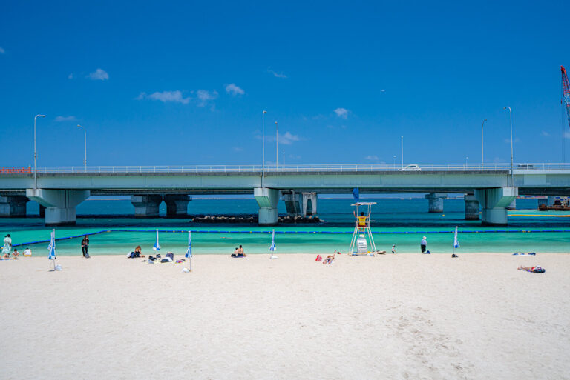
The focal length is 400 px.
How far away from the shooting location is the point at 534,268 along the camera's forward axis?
1977 centimetres

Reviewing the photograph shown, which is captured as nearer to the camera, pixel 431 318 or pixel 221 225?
pixel 431 318

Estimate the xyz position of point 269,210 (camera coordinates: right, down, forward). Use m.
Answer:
(-2.52, 3.17, 62.62)

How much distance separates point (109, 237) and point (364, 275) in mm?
37264

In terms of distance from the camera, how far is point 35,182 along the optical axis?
194 ft

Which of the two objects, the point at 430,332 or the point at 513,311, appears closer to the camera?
the point at 430,332

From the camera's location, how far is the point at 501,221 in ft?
193

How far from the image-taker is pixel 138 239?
44.6 m

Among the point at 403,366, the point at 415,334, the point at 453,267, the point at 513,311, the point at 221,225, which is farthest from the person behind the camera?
the point at 221,225

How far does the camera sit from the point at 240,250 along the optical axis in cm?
2777

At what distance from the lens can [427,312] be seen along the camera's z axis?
1275 centimetres

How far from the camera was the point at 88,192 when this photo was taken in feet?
233

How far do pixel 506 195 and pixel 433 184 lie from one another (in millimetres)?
10118

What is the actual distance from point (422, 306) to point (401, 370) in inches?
217

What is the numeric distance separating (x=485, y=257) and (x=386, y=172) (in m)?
31.5

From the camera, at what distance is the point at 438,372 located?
844cm

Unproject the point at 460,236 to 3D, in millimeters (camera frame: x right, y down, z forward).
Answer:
(20626, 5495, 46594)

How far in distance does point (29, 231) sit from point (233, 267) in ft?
155

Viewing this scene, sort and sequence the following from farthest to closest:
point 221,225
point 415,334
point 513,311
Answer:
point 221,225
point 513,311
point 415,334

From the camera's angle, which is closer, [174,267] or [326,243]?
[174,267]

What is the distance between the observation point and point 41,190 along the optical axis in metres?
59.6

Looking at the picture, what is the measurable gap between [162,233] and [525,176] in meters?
51.0

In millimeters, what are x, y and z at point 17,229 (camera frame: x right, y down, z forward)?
(-40804, 5999, 60469)
